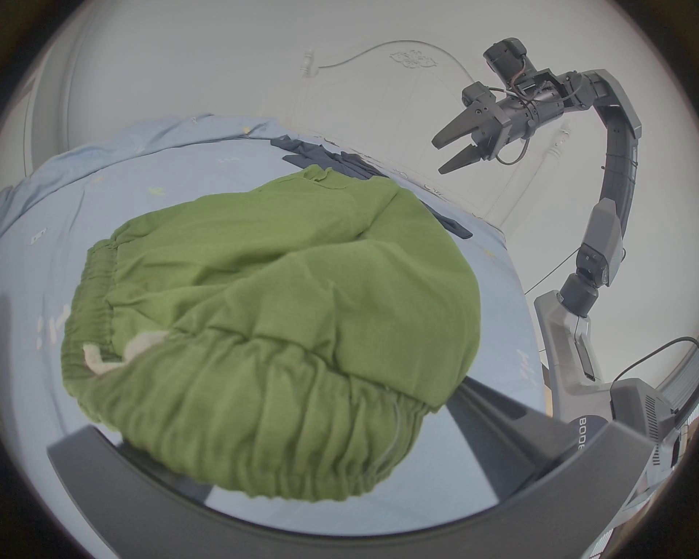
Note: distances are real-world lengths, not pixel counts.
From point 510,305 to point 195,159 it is 68.3 cm.
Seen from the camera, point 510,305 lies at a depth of 25.7 cm.
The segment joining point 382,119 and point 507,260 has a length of 80.5 cm.
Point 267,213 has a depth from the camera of 14.4 cm.
